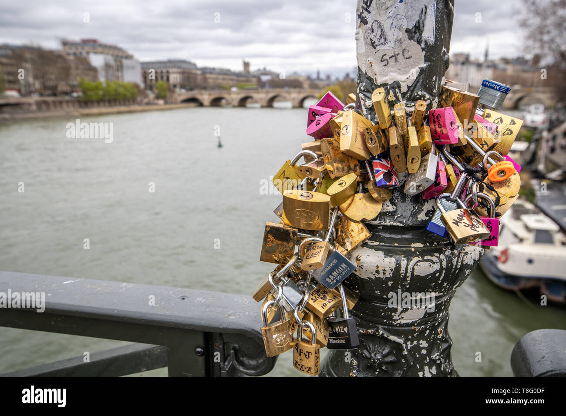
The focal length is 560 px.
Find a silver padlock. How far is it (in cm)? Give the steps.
Pixel: (422, 175)
Edge pixels: (409, 194), (436, 154)
Size in pixels = √((436 - 409)² + (194 - 154)²) = 48 px
True size ≈ 5.6 cm
Distance = focal length · true size / size in pixels = 560 · 5.6 / 48 = 65.3 cm
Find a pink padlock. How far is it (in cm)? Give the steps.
Pixel: (490, 223)
Edge pixels: (485, 193), (493, 246)
Size in pixels = √((493 - 485)² + (246 - 193)²) = 54 px
True size ≈ 6.3 cm
Distance = focal length · true size / size in pixels = 560 · 6.3 / 54 = 65.3 cm
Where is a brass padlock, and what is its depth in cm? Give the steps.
Pixel: (316, 248)
Edge pixels: (304, 269), (337, 208)
Size in pixels = √((337 - 304)² + (269 - 208)²) = 69 px
True size ≈ 8.2 cm
Distance = focal length · true size / size in pixels = 560 · 8.2 / 69 = 66.6 cm
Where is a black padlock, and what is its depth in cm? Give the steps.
Pixel: (342, 329)
Edge pixels: (341, 284), (342, 349)
Size in pixels = √((342 - 341)² + (349 - 284)²) = 65 px
True size ≈ 8.0 cm
Distance = focal length · true size / size in pixels = 560 · 8.0 / 65 = 68.9 cm
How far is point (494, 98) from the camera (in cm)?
73.5
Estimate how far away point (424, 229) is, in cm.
68.0
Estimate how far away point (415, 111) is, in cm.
66.6
